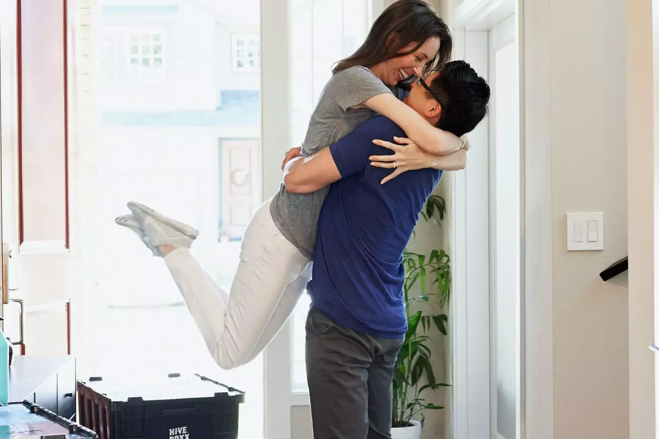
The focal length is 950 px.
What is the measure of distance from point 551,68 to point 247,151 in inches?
266

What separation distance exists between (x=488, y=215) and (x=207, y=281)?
177 cm

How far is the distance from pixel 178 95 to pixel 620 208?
706cm

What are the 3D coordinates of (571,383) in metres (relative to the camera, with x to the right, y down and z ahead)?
(0.71, 0.48, 2.78)

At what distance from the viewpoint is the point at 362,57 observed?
2.46 metres

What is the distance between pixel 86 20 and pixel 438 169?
11.3ft

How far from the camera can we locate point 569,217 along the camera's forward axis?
9.10 ft

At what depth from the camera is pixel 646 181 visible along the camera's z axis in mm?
1975

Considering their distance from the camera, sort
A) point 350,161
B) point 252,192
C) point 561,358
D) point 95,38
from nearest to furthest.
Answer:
1. point 350,161
2. point 561,358
3. point 95,38
4. point 252,192

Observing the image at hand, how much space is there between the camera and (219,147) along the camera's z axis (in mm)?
9334

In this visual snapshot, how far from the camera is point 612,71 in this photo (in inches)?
110

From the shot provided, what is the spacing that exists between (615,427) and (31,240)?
2423mm

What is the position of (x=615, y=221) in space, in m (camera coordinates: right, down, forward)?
(0.85, 0.01, 2.80)

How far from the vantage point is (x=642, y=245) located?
200cm

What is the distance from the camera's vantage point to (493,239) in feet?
13.4

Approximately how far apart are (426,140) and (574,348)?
3.00 ft

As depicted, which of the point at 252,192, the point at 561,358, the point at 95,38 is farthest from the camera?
the point at 252,192

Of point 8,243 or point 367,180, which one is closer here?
point 367,180

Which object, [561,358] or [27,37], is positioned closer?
[561,358]

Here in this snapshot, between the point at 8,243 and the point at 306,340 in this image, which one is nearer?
the point at 306,340

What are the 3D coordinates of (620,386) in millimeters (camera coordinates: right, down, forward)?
(862, 494, 2790)

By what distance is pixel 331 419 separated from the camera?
91.0 inches

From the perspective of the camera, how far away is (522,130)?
9.88 feet
